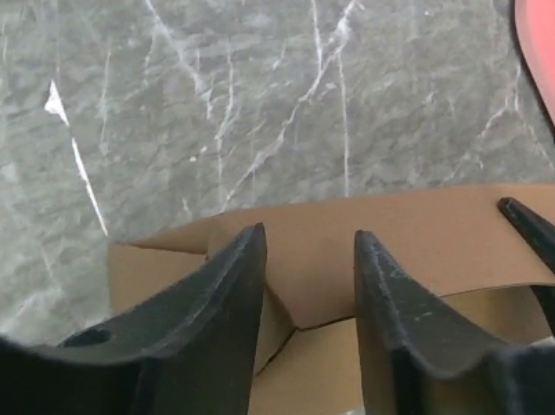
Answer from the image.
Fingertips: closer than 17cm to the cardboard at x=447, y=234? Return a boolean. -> True
